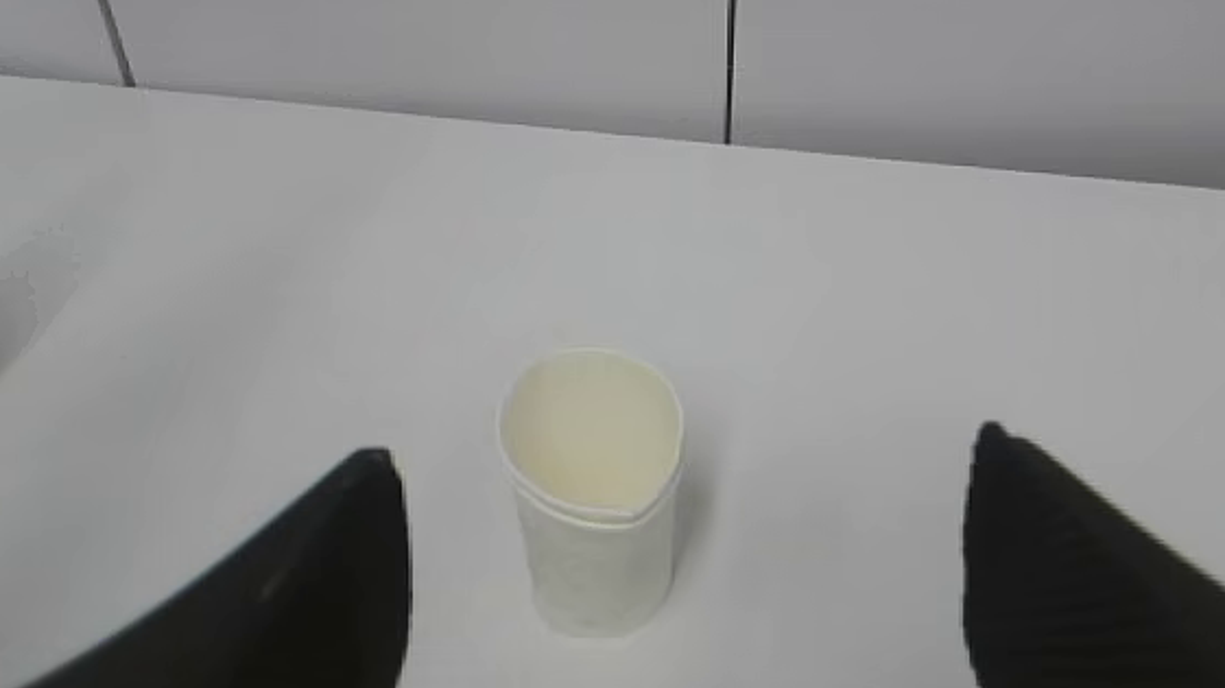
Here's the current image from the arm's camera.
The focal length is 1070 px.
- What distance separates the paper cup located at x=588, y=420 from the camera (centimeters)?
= 41
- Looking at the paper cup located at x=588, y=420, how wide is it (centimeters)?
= 5
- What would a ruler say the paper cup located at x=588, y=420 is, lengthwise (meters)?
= 0.10
